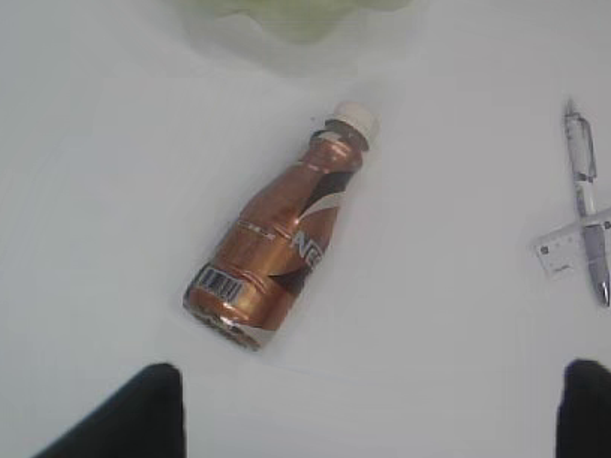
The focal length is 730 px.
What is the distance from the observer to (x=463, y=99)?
1.692ft

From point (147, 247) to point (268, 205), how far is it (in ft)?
0.30

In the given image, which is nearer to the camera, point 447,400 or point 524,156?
point 447,400

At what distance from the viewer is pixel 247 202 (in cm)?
48.6

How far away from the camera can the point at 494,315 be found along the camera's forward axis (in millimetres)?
478

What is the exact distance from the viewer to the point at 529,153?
0.51 m

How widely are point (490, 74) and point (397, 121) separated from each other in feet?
0.26

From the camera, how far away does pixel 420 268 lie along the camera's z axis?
0.48m

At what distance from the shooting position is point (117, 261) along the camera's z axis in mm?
472

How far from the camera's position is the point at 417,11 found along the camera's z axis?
53.1 cm

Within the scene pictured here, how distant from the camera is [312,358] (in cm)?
46.4

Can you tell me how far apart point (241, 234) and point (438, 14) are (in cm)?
23.2

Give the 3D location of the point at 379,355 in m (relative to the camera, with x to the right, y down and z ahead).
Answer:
(0.047, 0.080, 0.467)

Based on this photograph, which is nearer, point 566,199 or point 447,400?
point 447,400

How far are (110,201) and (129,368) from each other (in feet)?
0.35

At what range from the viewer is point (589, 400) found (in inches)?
4.02

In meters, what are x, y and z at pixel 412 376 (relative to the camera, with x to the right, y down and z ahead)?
(0.068, 0.094, 0.465)

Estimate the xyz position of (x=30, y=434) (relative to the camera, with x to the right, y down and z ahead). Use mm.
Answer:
(-158, 119, 444)

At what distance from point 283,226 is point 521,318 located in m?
0.17

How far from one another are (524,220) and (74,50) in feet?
1.06
